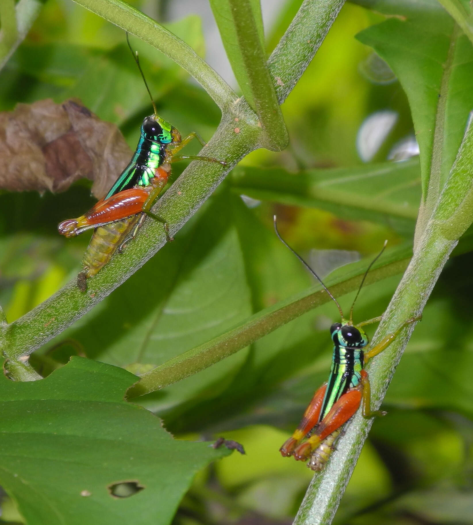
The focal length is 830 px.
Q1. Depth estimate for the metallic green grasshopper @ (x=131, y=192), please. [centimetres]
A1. Close to 9.7 centimetres.

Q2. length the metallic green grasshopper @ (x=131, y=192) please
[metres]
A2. Roughly 0.022 metres.

